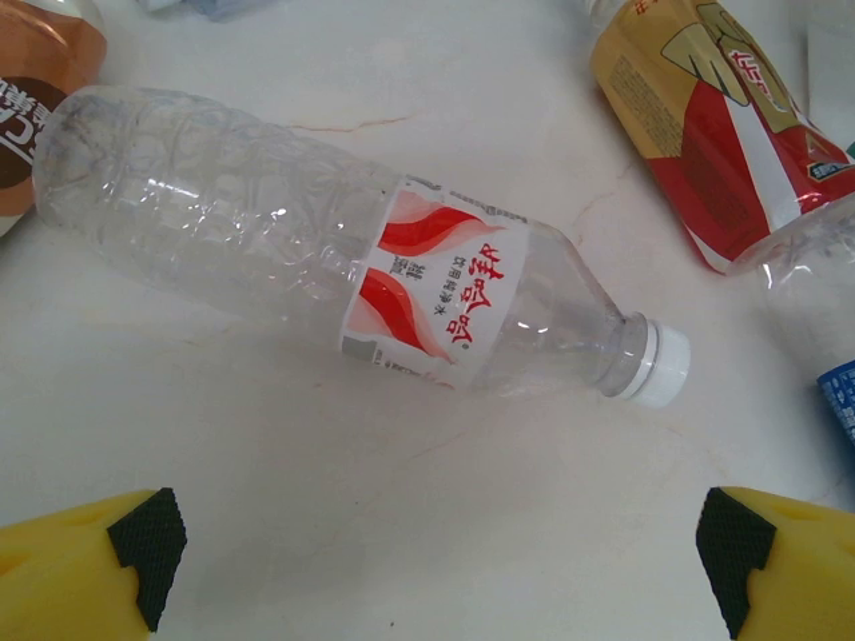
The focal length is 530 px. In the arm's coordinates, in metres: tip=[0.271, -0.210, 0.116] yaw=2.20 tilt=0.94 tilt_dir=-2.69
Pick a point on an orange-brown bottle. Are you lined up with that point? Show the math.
Orange-brown bottle: at (51, 39)
Spot straight below the gripper: (373, 548)
Error right in the picture ≈ -0.129 m
Error up in the picture ≈ 0.166 m
Picture right, in the arm's axes = (cos(yaw), sin(yaw)) = (cos(2.20), sin(2.20)) = (-0.589, 0.808)
Picture up, in the arm's axes = (-sin(yaw), cos(yaw)) = (-0.808, -0.589)
Move = error right × picture right + error up × picture up = -0.129 × (-0.589, 0.808) + 0.166 × (-0.808, -0.589) = (-0.058, -0.202) m
Target = tip + move = (0.271, -0.210) + (-0.058, -0.202) = (0.213, -0.412) m
Distance to move = √((-0.058)² + (-0.202)²) = 0.210 m
Lined up (within 0.02 m)? 0.210 ≥ 0.02, so no
